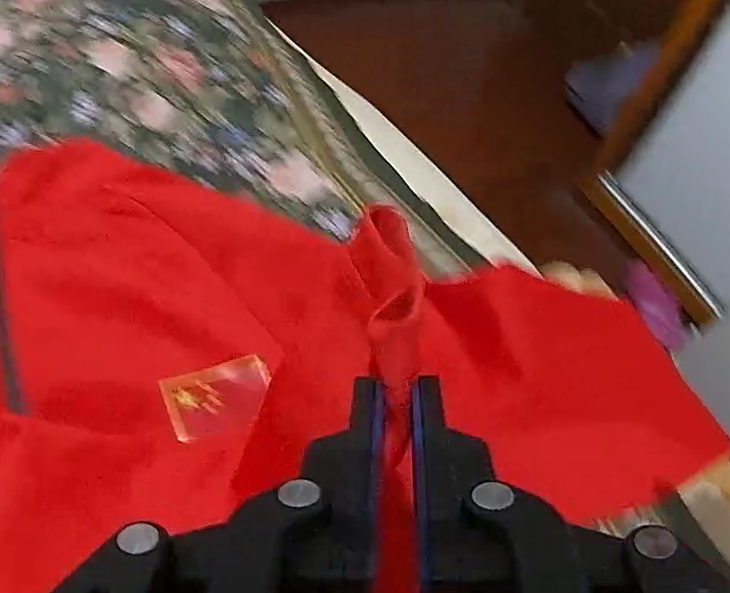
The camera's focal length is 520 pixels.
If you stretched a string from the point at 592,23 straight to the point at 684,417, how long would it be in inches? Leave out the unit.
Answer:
67.4
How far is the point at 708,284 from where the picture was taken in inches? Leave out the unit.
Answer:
40.4
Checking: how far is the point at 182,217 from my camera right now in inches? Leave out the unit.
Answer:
12.4
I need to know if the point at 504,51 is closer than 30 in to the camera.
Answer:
No.
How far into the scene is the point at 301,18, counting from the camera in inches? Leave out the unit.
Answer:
57.4
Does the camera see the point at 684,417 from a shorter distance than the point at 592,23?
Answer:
Yes.
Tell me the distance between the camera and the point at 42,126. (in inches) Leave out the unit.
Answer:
13.4
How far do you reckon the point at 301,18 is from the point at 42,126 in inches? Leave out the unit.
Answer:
52.7
